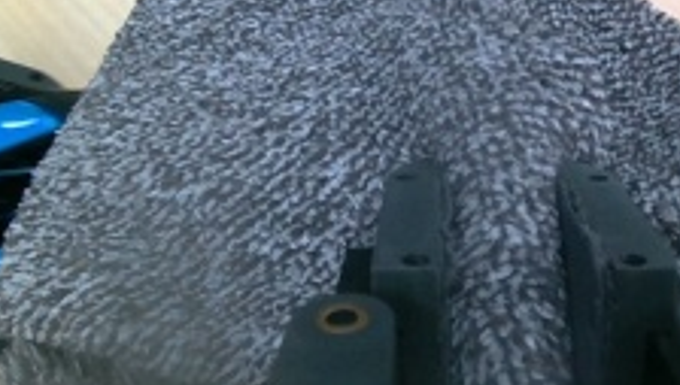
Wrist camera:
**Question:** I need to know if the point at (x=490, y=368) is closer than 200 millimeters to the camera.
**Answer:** yes

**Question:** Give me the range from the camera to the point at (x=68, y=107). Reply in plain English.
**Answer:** Seen from the camera, the point at (x=68, y=107) lies at a depth of 190 millimeters.

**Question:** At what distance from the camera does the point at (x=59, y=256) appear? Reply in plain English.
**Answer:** The z-distance from the camera to the point at (x=59, y=256) is 111 millimeters.

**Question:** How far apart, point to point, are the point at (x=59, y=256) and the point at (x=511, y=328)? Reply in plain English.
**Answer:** The distance of the point at (x=59, y=256) from the point at (x=511, y=328) is about 72 millimeters.

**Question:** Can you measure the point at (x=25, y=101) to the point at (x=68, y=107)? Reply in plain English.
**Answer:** The point at (x=25, y=101) and the point at (x=68, y=107) are 11 millimeters apart.

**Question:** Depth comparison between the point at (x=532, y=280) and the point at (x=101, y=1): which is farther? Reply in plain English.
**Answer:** Of the point at (x=532, y=280) and the point at (x=101, y=1), the camera is farther from the point at (x=101, y=1).

